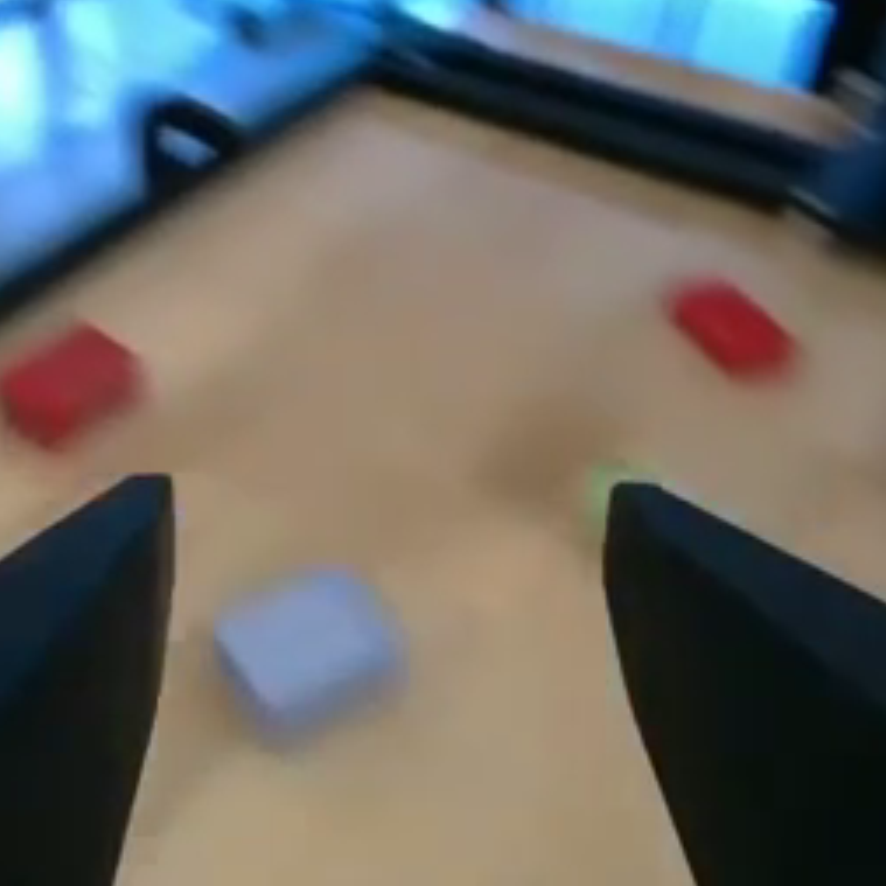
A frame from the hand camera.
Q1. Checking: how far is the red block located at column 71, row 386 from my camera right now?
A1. 51 cm, roughly.

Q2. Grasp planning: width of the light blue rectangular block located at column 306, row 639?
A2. About 6 cm across.

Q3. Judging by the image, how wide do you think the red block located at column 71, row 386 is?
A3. My estimate is 6 cm.

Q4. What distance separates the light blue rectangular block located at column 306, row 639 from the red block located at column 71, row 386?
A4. I'd say 17 cm.

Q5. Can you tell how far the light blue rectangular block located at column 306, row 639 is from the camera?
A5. Somewhere near 40 cm.

